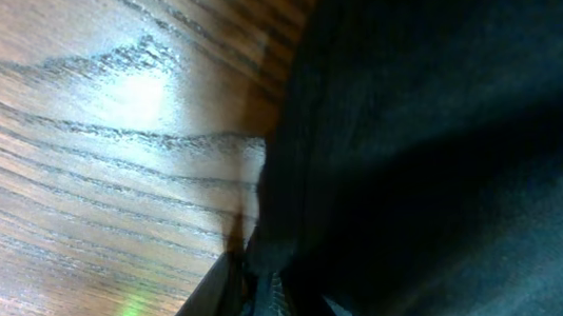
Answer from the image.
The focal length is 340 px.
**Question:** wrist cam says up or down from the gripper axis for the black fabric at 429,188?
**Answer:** Up

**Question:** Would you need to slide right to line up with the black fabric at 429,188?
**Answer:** Yes

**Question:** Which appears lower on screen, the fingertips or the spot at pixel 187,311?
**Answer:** The spot at pixel 187,311

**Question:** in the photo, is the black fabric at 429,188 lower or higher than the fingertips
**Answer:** Higher

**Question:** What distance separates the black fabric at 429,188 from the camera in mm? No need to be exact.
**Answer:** Approximately 75 millimeters

